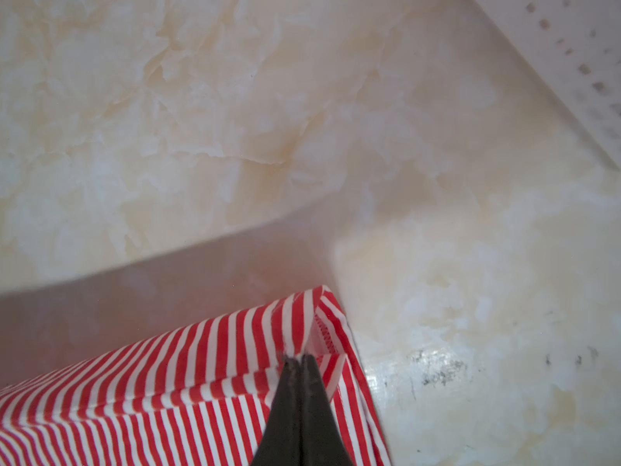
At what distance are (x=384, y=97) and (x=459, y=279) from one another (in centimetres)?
10.5

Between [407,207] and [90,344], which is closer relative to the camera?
[407,207]

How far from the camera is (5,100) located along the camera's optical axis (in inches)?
6.54

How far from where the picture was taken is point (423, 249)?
15.1cm

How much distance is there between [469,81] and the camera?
0.14m

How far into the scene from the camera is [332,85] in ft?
0.48

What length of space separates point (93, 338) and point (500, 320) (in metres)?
0.26

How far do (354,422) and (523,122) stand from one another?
0.601 feet

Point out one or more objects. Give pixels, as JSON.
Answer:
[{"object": "white perforated plastic basket", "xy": [603, 60]}, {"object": "cloth", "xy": [179, 383]}]

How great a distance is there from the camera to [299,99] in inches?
5.88

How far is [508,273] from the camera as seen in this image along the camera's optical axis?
149mm

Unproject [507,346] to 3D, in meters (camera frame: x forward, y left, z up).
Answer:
(0.153, -0.110, -0.059)

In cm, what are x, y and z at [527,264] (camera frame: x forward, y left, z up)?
(14.7, -11.8, -1.6)

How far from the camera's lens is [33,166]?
169 millimetres

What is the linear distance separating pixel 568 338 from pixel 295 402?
164mm

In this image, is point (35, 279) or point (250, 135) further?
point (35, 279)

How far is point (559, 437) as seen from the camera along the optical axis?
0.15 m
